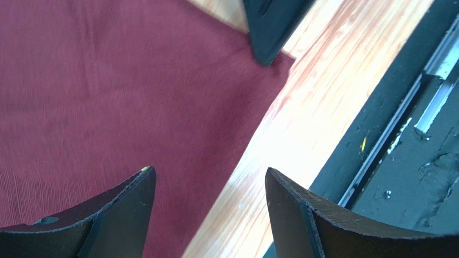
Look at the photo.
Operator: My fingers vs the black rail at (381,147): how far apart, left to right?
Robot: About 0.154 m right, I think.
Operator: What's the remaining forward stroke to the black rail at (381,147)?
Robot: 0.065 m forward.
